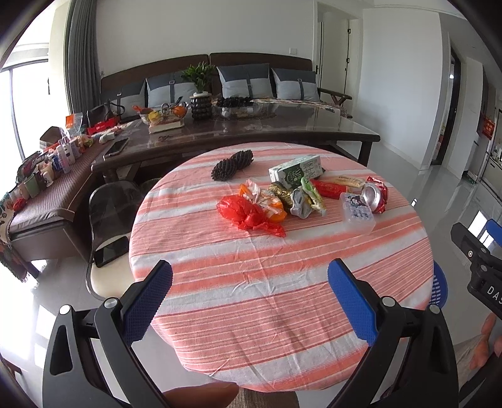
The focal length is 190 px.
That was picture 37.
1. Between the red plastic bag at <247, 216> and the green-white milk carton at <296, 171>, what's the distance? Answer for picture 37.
About 16.6 centimeters, straight-line.
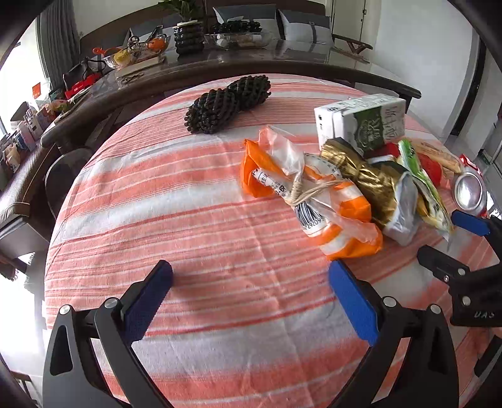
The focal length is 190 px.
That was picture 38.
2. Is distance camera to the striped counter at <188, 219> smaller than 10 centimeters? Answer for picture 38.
No.
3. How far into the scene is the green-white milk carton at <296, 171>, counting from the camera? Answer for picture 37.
About 39.7 centimeters from the camera.
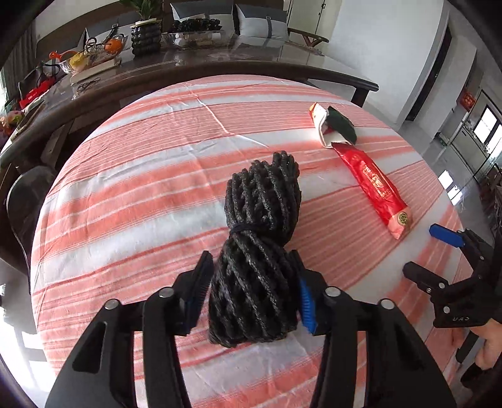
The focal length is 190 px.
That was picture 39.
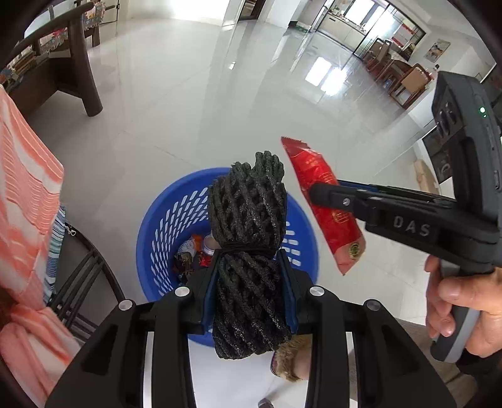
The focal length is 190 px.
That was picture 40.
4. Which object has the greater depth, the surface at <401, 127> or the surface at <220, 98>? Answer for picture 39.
The surface at <401, 127> is more distant.
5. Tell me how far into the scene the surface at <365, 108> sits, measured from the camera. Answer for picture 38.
Estimated at 13.0 centimeters.
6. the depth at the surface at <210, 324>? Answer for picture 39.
Around 8.4 centimeters.
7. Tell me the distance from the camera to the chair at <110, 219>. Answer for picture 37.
It's roughly 62.7 centimeters from the lens.
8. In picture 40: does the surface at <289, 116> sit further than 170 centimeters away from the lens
No.
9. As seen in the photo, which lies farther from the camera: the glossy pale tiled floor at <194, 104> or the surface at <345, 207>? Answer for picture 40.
The more distant is the glossy pale tiled floor at <194, 104>.
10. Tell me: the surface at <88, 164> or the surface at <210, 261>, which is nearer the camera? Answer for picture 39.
Pretty sure it's the surface at <210, 261>.
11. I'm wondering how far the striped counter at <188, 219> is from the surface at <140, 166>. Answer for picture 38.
They're about 9.4 centimeters apart.
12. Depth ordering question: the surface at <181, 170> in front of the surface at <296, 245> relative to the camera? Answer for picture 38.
No.
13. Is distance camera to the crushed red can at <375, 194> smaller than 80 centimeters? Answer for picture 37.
Yes.
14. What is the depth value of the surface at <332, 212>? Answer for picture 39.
Around 16.6 centimeters.
